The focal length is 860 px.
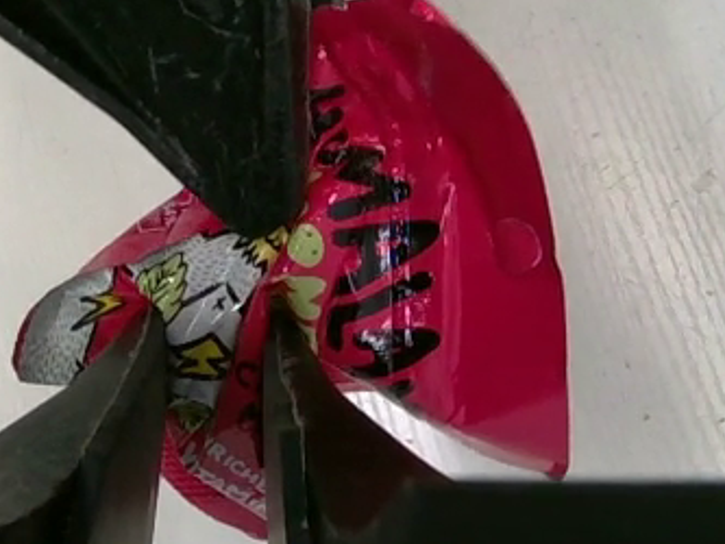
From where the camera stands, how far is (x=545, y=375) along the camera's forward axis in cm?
13.4

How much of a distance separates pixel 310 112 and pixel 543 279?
1.65 inches

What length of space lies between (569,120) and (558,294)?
117 mm

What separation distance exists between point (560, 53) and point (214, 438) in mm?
149

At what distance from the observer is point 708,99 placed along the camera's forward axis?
228 millimetres

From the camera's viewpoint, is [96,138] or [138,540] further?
[96,138]

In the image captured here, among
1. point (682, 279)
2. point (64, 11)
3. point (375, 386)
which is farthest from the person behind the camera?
point (682, 279)

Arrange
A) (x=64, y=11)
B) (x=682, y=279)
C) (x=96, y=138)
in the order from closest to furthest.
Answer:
(x=64, y=11) → (x=682, y=279) → (x=96, y=138)

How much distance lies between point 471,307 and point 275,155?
0.037m

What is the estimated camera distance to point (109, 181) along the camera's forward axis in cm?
26.4

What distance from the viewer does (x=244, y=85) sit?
0.372 ft

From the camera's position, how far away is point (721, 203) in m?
0.228

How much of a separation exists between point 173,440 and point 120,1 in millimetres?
73

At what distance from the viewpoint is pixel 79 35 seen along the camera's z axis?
11.3 centimetres

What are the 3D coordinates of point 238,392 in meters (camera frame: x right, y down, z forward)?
(-0.020, 0.019, 0.137)

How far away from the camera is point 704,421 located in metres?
0.230

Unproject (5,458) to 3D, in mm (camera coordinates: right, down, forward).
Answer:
(-35, 18, 80)

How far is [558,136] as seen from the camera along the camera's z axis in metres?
0.236

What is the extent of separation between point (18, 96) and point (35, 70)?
0.011 meters

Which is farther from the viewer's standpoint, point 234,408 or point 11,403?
point 11,403

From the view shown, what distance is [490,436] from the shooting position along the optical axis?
0.456 feet

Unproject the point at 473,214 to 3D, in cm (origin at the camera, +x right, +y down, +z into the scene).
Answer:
(1.6, -0.8, 12.6)

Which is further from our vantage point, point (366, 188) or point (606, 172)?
point (606, 172)
